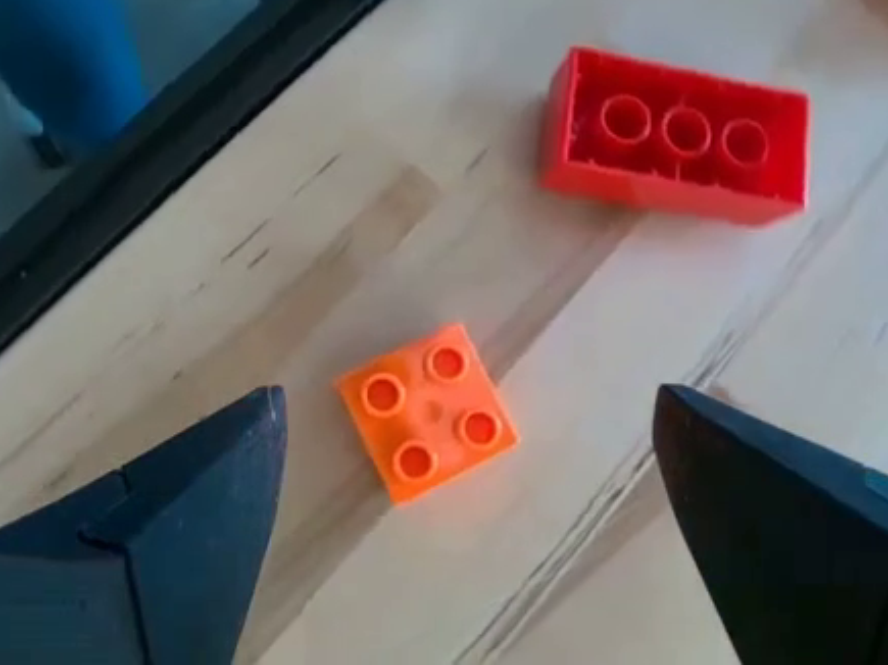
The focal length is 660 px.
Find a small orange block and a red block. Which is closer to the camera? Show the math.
Small orange block: pixel (431, 419), depth ≈ 14.8 cm
Red block: pixel (672, 137), depth ≈ 17.0 cm
Depths: 14.8 < 17.0
Closer to the camera: small orange block
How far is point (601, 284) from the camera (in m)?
0.18
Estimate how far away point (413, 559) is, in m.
0.16
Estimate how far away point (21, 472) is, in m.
0.15
